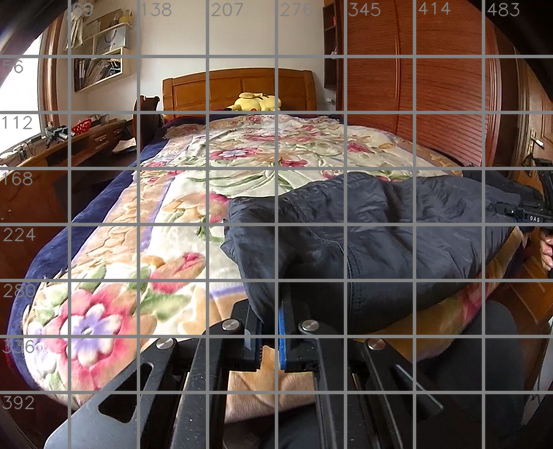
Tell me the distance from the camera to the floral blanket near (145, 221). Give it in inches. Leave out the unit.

15

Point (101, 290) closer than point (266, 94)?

yes

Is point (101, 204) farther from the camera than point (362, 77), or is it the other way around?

point (362, 77)

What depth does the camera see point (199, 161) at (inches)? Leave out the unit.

27

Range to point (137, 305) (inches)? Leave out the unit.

8

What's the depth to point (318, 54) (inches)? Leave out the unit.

61

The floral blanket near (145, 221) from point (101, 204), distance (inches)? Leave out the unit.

9

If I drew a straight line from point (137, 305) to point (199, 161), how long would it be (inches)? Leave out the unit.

24

